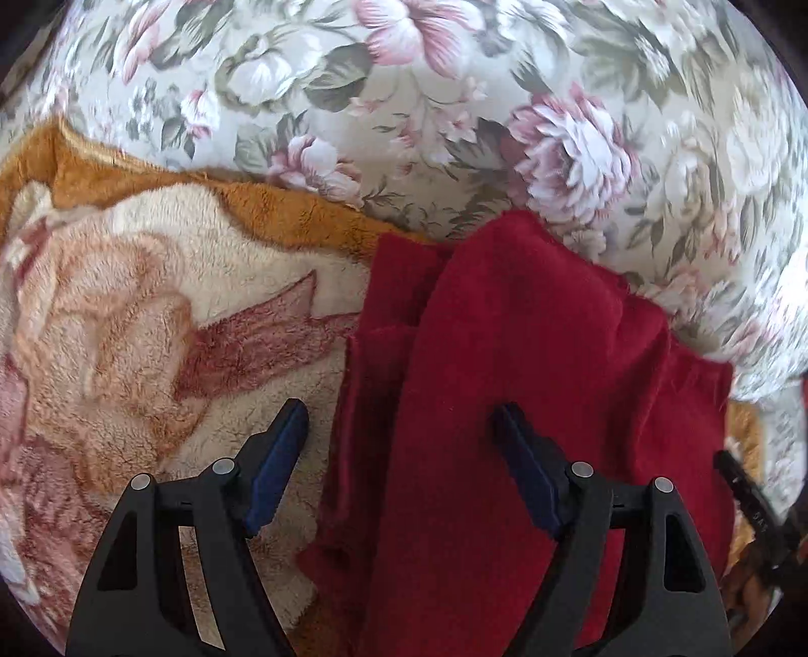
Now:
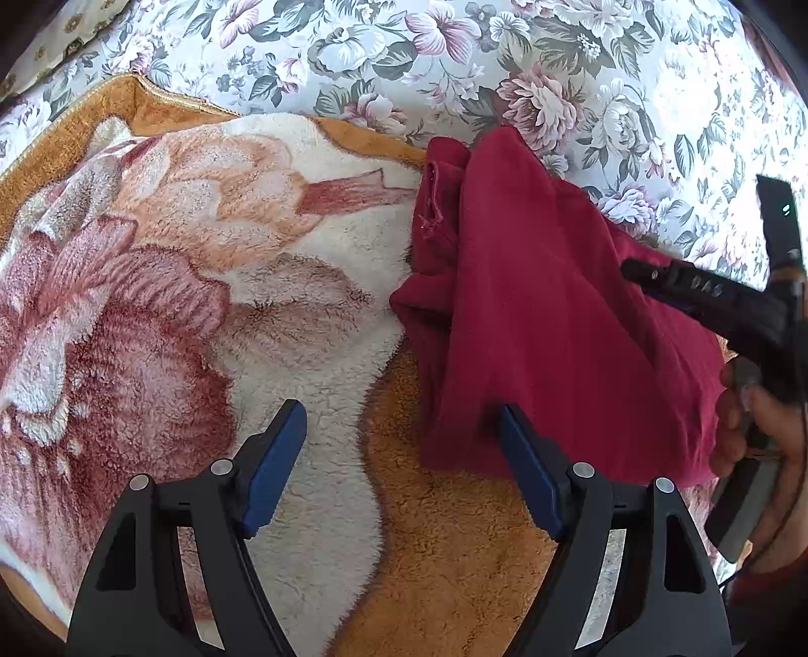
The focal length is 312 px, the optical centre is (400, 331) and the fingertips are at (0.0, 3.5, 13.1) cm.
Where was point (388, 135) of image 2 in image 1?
[336, 199]
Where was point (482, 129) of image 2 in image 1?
[480, 191]
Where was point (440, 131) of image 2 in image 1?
[413, 192]
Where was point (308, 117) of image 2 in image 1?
[212, 187]
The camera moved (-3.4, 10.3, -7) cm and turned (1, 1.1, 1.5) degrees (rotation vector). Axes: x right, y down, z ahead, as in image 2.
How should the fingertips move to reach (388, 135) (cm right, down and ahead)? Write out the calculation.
In image 1: (336, 199)
Lens distortion: too large to triangulate
Depth ≈ 24.7 cm
Right of the camera ≈ -1.1 cm
Down from the camera ≈ -18.0 cm
From the fingertips = (right, down, depth) - fingertips = (-1.1, -18.0, 24.7) - (0.0, 3.5, 13.1) = (-1.1, -21.5, 11.6) cm
Would the fingertips close on that exact spot? no
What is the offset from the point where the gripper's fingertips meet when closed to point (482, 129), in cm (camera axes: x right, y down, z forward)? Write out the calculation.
In image 1: (480, 191)
Lens distortion: too large to triangulate
Depth ≈ 23.0 cm
Right of the camera ≈ 7.4 cm
Down from the camera ≈ -18.0 cm
From the fingertips = (right, down, depth) - fingertips = (7.4, -18.0, 23.0) - (0.0, 3.5, 13.1) = (7.4, -21.5, 9.9) cm
Would the fingertips close on that exact spot? no
